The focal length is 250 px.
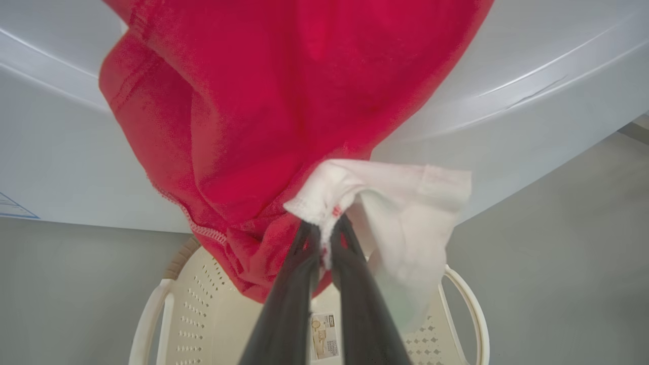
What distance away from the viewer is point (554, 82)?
143mm

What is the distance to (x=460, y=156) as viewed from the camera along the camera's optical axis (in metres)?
0.208

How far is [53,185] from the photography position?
228 mm

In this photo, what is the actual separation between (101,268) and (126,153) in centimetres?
22.0

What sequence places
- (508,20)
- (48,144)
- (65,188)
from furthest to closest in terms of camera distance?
(65,188) > (48,144) > (508,20)

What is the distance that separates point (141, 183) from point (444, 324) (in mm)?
333

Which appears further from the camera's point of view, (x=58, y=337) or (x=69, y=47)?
(x=58, y=337)

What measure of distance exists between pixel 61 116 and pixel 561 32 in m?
0.310

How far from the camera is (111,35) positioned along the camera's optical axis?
0.127 m

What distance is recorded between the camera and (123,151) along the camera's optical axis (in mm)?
195

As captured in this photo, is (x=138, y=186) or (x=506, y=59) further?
(x=138, y=186)

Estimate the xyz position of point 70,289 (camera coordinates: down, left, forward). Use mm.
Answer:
(141, 314, 290)

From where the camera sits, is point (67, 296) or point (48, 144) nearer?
point (48, 144)

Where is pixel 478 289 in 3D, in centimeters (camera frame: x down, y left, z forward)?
(20.7, -28.5, 44.2)

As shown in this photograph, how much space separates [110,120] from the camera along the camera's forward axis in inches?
6.62

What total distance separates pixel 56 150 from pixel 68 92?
63 millimetres

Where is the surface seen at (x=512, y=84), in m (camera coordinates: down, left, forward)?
(-0.057, -0.117, 0.148)

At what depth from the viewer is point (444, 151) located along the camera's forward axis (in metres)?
0.203

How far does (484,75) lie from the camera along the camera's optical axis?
15.1 cm

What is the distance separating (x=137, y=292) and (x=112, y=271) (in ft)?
0.145

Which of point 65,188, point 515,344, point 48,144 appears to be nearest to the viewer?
point 48,144

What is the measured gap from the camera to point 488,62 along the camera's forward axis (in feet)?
0.474

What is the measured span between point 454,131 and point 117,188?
0.315m
